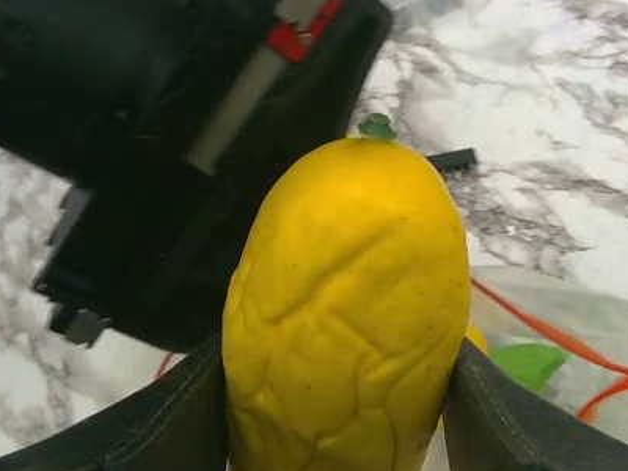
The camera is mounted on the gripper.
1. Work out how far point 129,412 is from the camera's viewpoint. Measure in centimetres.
9.7 centimetres
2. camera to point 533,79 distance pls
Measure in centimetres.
51.0 centimetres
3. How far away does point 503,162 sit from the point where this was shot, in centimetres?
47.4 centimetres
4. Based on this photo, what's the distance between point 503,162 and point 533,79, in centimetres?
9.0 centimetres
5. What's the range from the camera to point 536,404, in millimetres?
92 millimetres
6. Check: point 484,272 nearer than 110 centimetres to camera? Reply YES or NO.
YES
